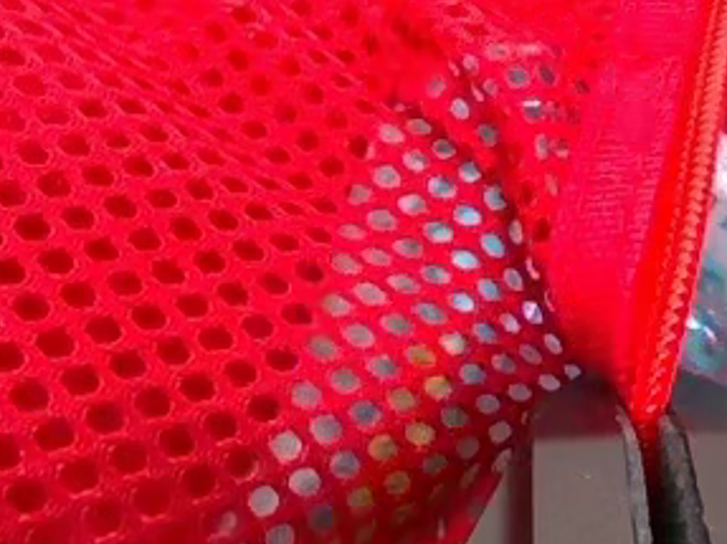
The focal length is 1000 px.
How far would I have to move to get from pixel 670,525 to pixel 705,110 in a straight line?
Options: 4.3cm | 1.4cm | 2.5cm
4.3cm
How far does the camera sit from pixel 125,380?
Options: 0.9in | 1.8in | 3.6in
3.6in
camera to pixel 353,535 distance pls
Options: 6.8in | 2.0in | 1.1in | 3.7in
3.7in
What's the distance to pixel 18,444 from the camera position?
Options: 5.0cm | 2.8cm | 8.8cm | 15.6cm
8.8cm
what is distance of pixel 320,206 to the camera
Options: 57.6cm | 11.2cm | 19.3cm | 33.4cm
11.2cm
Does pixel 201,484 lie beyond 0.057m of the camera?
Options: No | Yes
Yes
